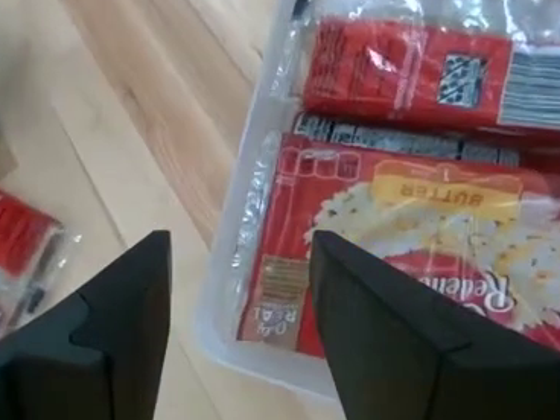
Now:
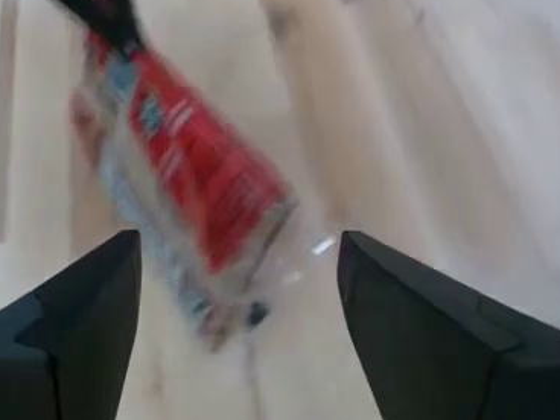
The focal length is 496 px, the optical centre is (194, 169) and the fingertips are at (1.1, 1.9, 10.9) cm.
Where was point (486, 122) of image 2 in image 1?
[198, 1]
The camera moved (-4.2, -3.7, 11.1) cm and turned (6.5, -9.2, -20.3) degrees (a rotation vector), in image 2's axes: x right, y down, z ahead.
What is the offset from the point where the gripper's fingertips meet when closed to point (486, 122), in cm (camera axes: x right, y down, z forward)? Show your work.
In image 1: (198, 1)
Lens distortion: small
Corrected for the turn = (198, 1) rotated by (-6.5, 9.2, 20.3) degrees = (324, 83)
Shift in x = 324 - 486 = -162 px
Pixels from centre = 324 - 194 = 130 px
Depth = (focal length * move right - pixels from centre * move ahead) / shift = (496 * (-4.2) - 130 * 11.1) / (-162) = (-2083.2 - 1443) / (-162) = -3526.2 / (-162) = 21.8 cm
Right of the camera = (x - centre x) * depth / focal length = (486 - 194) * 21.8 / 496 = 12.8 cm
Down from the camera = (y - centre y) * depth / focal length = (122 - 169) * 21.8 / 496 = -2.1 cm
Offset = (right, down, depth) - fingertips = (12.8, -2.1, 21.8) - (1.1, 1.9, 10.9) = (11.7, -4.0, 10.9) cm
Is that point where the fingertips would close? no
